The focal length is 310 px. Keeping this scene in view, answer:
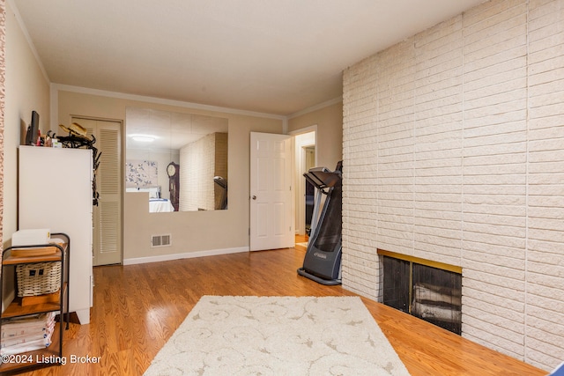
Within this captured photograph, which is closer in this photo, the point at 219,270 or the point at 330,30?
the point at 330,30

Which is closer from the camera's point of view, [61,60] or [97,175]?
[61,60]

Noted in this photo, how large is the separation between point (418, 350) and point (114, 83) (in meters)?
4.35

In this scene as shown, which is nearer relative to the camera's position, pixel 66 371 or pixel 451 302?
pixel 66 371

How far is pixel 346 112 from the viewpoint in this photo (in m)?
3.48

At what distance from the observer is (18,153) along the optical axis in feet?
7.80

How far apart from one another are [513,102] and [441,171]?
2.20 feet

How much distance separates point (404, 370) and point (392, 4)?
247 cm

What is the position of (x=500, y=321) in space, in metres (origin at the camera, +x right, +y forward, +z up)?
(1.51, 2.15, -0.93)

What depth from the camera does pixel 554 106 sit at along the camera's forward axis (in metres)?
1.91

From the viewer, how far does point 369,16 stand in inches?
95.6

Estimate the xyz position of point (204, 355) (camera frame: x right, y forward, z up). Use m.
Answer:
(-0.50, 2.03, -1.09)

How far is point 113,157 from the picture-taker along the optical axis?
4.46 m

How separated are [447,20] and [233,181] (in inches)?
149

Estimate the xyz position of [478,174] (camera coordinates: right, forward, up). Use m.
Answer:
(1.44, 2.28, 0.10)

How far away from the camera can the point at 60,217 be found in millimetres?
2451

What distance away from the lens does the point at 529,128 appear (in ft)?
6.61

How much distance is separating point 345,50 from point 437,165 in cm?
143

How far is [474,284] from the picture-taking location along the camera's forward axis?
90.7 inches

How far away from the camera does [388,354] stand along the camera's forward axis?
6.77 ft

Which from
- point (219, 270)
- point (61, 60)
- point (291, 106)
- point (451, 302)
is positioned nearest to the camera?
point (451, 302)

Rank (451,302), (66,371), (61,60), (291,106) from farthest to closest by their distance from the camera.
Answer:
(291,106) → (61,60) → (451,302) → (66,371)

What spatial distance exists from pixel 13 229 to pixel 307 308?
2411 mm
